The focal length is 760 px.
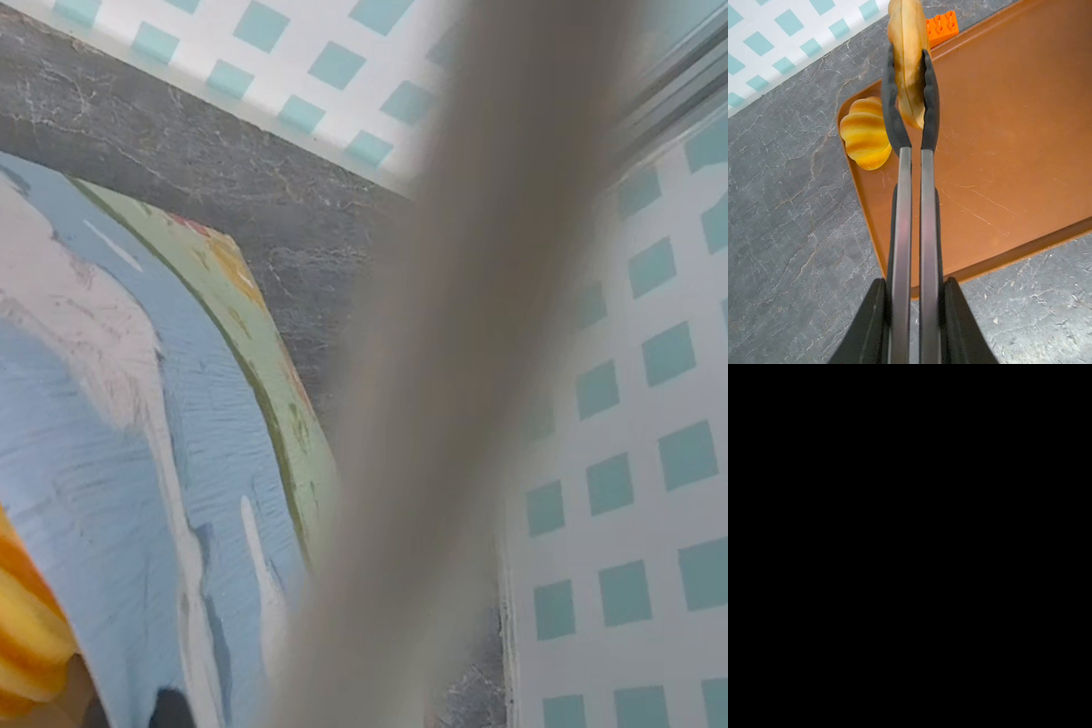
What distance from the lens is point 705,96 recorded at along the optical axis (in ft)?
1.766

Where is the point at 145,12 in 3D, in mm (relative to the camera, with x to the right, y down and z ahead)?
(-148, -227, 492)

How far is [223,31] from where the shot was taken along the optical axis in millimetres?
509

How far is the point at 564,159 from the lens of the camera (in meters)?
0.126

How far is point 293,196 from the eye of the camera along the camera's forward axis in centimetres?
51.5

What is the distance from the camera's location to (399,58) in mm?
536

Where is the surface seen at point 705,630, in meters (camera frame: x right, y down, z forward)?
(0.154, 0.119, 0.445)

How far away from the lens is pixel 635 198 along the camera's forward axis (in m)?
0.576

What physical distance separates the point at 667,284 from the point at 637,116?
106 mm

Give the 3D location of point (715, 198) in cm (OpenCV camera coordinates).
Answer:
(19.3, -9.4, 52.3)

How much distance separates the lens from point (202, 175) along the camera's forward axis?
0.476m

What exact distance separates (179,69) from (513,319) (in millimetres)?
472

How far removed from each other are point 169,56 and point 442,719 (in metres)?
0.423

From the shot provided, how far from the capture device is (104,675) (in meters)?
0.083

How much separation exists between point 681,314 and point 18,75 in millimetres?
415

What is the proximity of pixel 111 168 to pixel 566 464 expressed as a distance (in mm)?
339

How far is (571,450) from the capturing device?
1.804 feet
